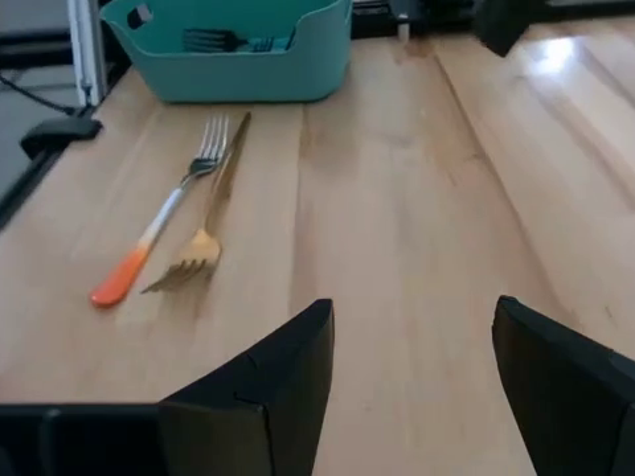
In this shot, the vertical image direction of the orange-handled fork @ (125, 273) with respect to the gold fork @ (216, 198) is down.
In image coordinates, the orange-handled fork @ (125, 273) lies on the following side of the gripper: left.
To reach the horizontal middle of the picture, the gold fork @ (216, 198) must slide right.
